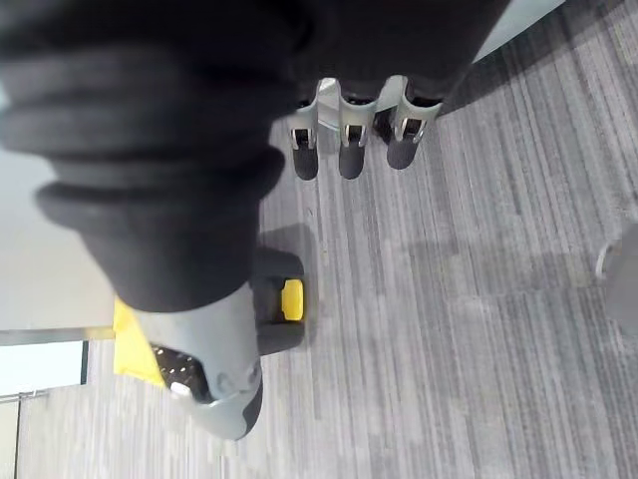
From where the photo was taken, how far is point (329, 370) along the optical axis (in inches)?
32.56

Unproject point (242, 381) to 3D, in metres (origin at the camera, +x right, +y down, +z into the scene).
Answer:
(-0.015, 0.029, 0.068)

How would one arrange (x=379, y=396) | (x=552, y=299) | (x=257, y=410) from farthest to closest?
(x=379, y=396) > (x=552, y=299) > (x=257, y=410)

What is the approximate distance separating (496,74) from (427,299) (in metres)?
0.515

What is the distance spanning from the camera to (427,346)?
65.7 centimetres

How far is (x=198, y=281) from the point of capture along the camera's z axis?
0.053 metres

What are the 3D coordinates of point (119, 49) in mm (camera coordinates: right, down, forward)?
(-23, -24, 35)

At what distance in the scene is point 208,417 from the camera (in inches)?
2.74

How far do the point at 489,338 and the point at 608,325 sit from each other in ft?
0.571

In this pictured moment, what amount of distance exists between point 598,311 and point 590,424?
17.5 centimetres

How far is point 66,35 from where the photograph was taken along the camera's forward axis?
0.034 metres

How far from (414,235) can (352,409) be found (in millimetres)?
463

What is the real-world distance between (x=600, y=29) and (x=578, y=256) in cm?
42.1

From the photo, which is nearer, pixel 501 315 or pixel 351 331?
pixel 501 315

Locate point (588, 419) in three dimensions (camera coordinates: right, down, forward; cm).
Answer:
(43.3, 26.2, 46.0)

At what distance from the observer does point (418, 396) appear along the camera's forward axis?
651mm

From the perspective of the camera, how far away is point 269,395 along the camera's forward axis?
3.183 feet

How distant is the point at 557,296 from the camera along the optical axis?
51.6 centimetres

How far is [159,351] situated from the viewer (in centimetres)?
6.1

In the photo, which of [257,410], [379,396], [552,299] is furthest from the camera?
[379,396]

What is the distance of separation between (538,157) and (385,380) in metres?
0.567

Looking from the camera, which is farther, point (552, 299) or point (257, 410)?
point (552, 299)
